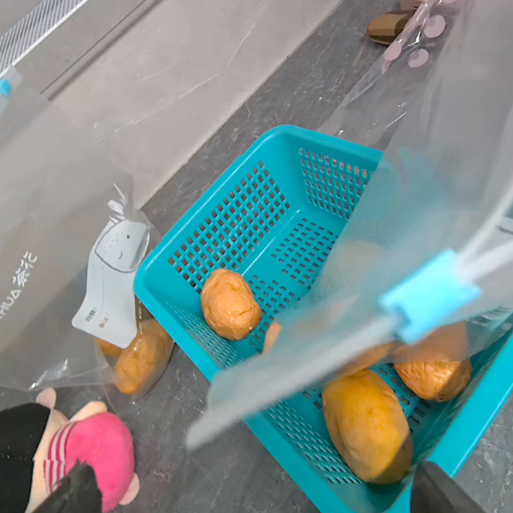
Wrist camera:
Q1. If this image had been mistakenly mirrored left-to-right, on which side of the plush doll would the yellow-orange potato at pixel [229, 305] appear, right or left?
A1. left

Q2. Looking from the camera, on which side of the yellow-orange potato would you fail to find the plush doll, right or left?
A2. right

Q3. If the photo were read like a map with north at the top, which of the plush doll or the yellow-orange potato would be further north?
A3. the yellow-orange potato

